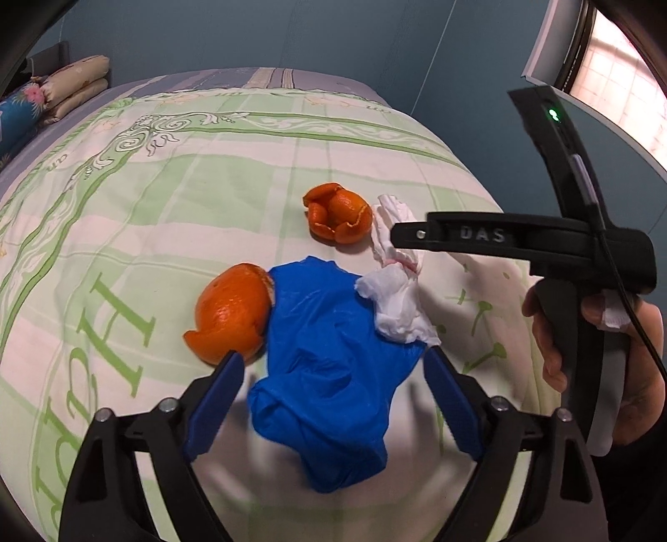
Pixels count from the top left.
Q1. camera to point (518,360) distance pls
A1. ~16.4cm

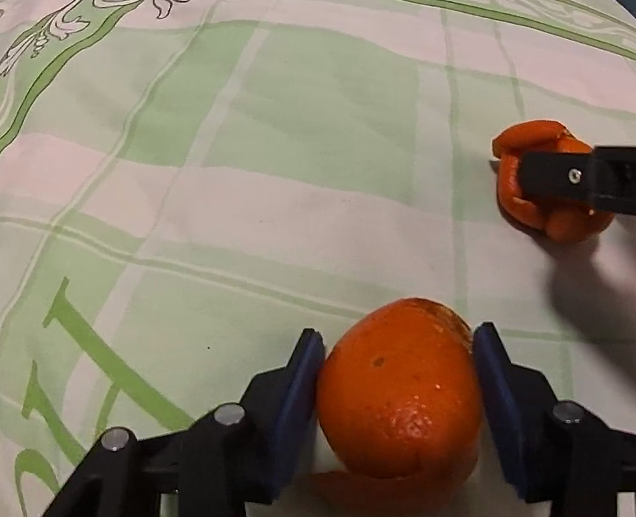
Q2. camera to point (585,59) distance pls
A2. ~23.4cm

